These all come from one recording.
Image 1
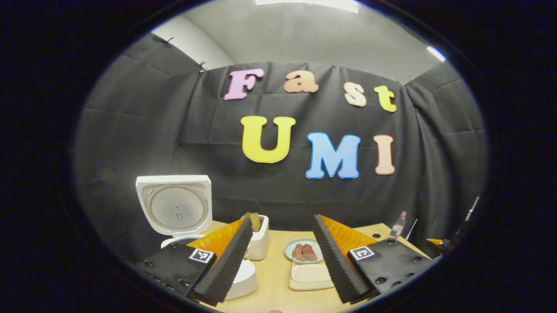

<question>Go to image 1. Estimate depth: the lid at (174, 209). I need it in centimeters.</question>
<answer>33.6 cm</answer>
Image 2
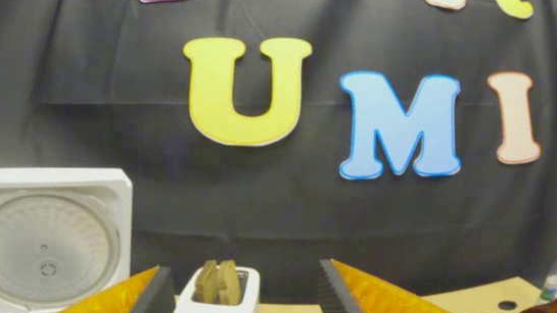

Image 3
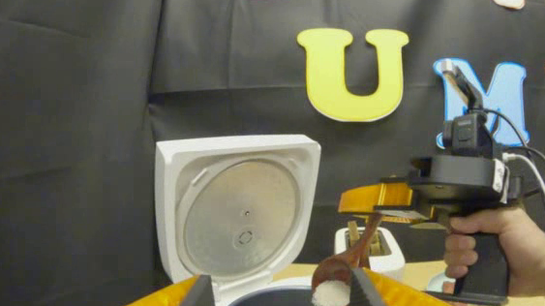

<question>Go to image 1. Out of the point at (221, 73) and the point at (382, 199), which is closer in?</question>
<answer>the point at (382, 199)</answer>
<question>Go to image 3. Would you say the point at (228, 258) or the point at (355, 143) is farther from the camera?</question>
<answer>the point at (355, 143)</answer>
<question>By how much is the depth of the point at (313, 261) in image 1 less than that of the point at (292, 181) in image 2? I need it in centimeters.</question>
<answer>45.3 cm</answer>
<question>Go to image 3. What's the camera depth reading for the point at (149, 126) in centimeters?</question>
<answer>98.1 cm</answer>
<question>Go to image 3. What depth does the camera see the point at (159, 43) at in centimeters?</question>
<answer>99.4 cm</answer>
